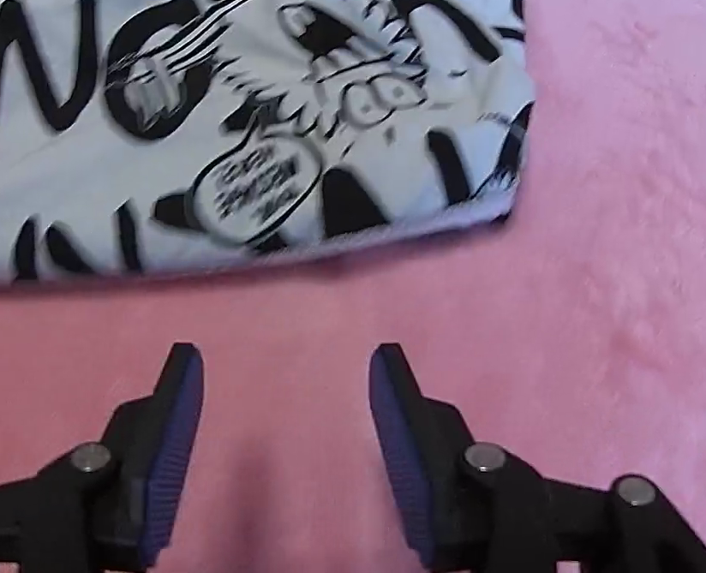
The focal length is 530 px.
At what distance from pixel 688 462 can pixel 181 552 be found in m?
0.187

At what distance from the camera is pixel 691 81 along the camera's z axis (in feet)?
0.758

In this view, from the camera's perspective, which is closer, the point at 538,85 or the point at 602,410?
the point at 602,410

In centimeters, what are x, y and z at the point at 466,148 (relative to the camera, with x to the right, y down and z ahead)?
(4.3, -5.0, 18.6)

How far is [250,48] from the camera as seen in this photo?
0.223m

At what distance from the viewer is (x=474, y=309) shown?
7.38 inches

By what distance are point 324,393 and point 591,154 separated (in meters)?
0.153

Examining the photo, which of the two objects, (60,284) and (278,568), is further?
(60,284)

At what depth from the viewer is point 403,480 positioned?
92mm

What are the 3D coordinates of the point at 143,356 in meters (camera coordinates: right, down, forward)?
(-0.076, 0.027, 0.180)

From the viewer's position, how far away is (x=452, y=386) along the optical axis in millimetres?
177

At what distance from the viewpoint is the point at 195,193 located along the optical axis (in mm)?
185

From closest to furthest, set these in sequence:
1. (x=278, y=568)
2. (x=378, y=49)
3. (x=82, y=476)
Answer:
(x=82, y=476), (x=278, y=568), (x=378, y=49)

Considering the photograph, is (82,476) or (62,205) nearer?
(82,476)

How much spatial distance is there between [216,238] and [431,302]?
0.264 feet

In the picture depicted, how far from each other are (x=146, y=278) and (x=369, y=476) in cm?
10.9

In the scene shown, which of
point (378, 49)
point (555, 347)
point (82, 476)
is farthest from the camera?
point (378, 49)

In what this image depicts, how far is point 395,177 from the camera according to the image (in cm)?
18.6

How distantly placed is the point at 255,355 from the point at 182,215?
0.057 meters

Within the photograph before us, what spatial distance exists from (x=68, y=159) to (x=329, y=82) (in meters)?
0.116

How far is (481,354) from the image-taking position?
18.2 cm

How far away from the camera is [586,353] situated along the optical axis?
0.181 meters

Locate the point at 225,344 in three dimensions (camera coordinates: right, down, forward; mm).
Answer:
(-45, 21, 182)
